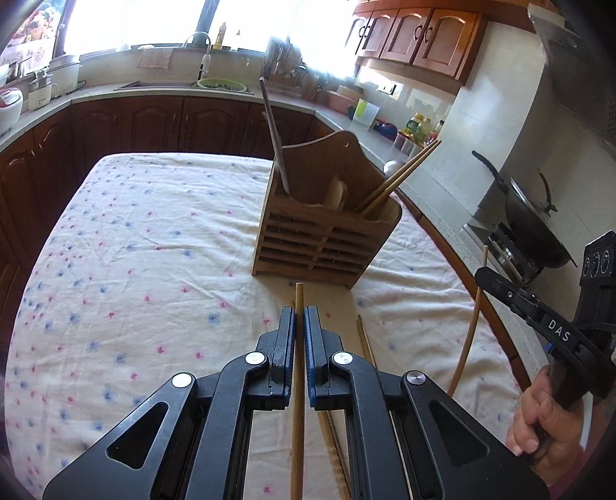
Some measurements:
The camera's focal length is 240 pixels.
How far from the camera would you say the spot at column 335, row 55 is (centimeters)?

around 140.8 cm

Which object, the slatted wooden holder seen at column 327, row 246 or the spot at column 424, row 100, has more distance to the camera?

the spot at column 424, row 100

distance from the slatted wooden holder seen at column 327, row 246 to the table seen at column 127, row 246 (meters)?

around 0.259 m

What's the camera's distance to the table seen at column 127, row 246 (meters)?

around 0.257 m

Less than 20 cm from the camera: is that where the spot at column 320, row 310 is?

no

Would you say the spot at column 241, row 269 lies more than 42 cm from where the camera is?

no

